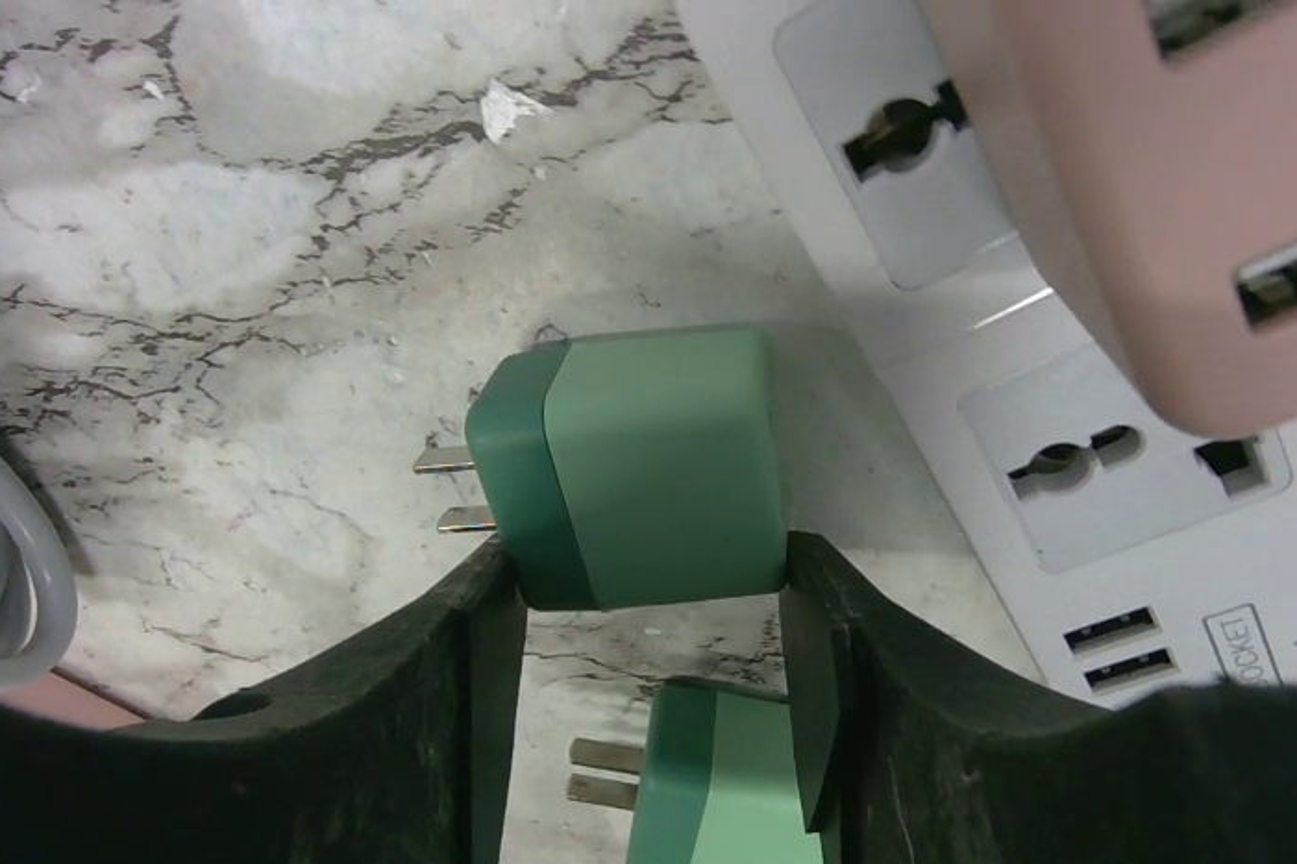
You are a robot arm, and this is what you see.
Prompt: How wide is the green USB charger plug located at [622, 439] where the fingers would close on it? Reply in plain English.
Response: Just about 4.5cm.

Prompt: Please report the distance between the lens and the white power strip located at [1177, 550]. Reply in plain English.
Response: The camera is 11.3cm from the white power strip located at [1177, 550].

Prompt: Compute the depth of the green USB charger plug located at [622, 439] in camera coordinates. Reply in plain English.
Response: Roughly 11.7cm from the viewpoint.

